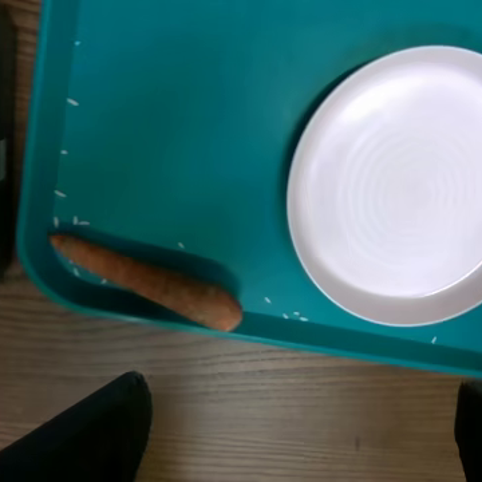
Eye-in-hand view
| Tool tip up/down in camera frame to the teal tray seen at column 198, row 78 | Up. |
| L/R of the orange carrot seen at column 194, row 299 w.r.t. gripper | Left. |
| finger-to-round plate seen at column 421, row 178 gap | 9 inches. |
| the orange carrot z distance from camera | 11 inches. |
| the teal tray forward separation from the gripper tips along the gripper's axis | 8 inches. |
